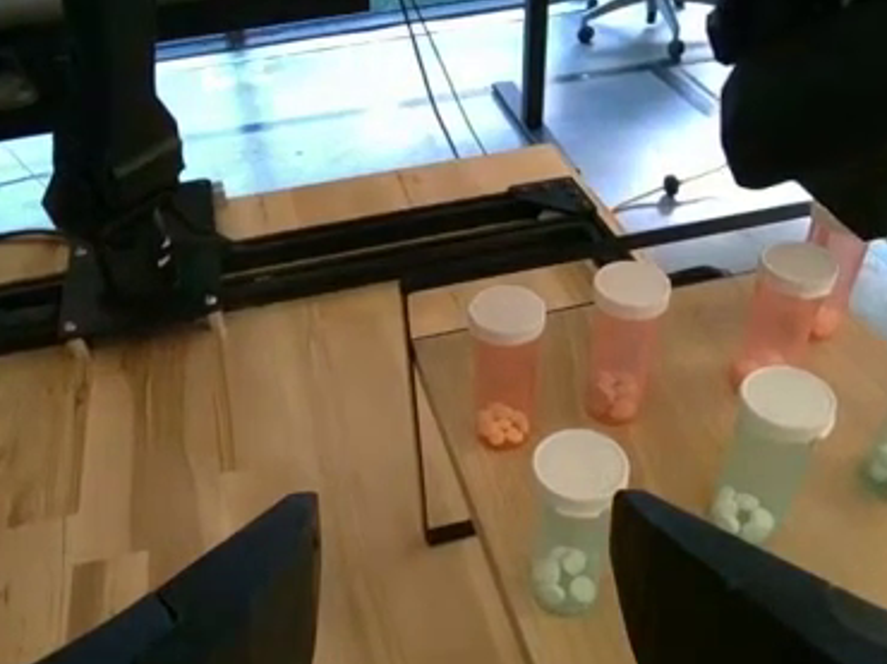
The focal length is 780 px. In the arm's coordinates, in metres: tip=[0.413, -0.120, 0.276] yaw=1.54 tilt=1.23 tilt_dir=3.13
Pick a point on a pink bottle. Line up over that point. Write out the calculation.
Pink bottle: at (631, 284)
Going straight down, the gripper lands: below the image
Offset right in the image ≈ 0.066 m
Offset up in the image ≈ 0.160 m
Image right, in the arm's axes = (cos(yaw), sin(yaw)) = (cos(1.54), sin(1.54)) = (0.031, 1.000)
Image up, in the arm's axes = (-sin(yaw), cos(yaw)) = (-1.000, 0.031)
Move = offset right × image right + offset up × image up = 0.066 × (0.031, 1.000) + 0.160 × (-1.000, 0.031) = (-0.158, 0.071) m
New position = tip + move = (0.413, -0.120) + (-0.158, 0.071) = (0.255, -0.049) m
Distance to move = √((-0.158)² + 0.071²) = 0.173 m
Lined up before moving (within 0.02 m)? 0.173 ≥ 0.02, so no
